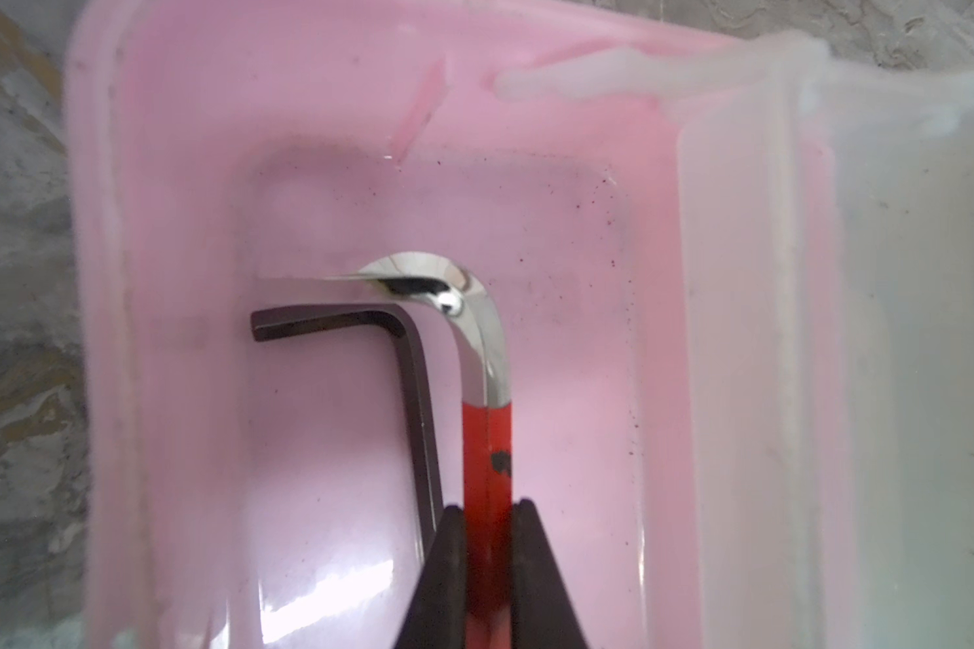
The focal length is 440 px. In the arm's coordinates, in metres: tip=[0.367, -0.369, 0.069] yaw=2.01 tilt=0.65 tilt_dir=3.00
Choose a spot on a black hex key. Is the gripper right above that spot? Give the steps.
Black hex key: at (415, 390)
Where the gripper would land: (483, 532)
Error right in the picture ≈ -0.003 m
Error up in the picture ≈ 0.021 m
Picture right, in the arm's axes = (cos(yaw), sin(yaw)) = (cos(2.01), sin(2.01)) = (-0.425, 0.905)
Picture up, in the arm's axes = (-sin(yaw), cos(yaw)) = (-0.905, -0.425)
Move = error right * picture right + error up * picture up = -0.003 * (-0.425, 0.905) + 0.021 * (-0.905, -0.425) = (-0.018, -0.012) m
Target = tip + move = (0.367, -0.369) + (-0.018, -0.012) = (0.349, -0.381) m
Distance to move = sqrt((-0.018)^2 + (-0.012)^2) = 0.022 m
Lined up (within 0.02 m)? 0.022 >= 0.02, so no
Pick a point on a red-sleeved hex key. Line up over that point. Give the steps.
Red-sleeved hex key: at (487, 437)
Where the gripper would land: (483, 532)
Error right in the picture ≈ -0.001 m
Error up in the picture ≈ 0.021 m
Picture right, in the arm's axes = (cos(yaw), sin(yaw)) = (cos(2.01), sin(2.01)) = (-0.425, 0.905)
Picture up, in the arm's axes = (-sin(yaw), cos(yaw)) = (-0.905, -0.425)
Move = error right * picture right + error up * picture up = -0.001 * (-0.425, 0.905) + 0.021 * (-0.905, -0.425) = (-0.019, -0.010) m
Target = tip + move = (0.367, -0.369) + (-0.019, -0.010) = (0.348, -0.379) m
Distance to move = sqrt((-0.019)^2 + (-0.010)^2) = 0.021 m
Lined up before the move (within 0.02 m)? 0.021 >= 0.02, so no
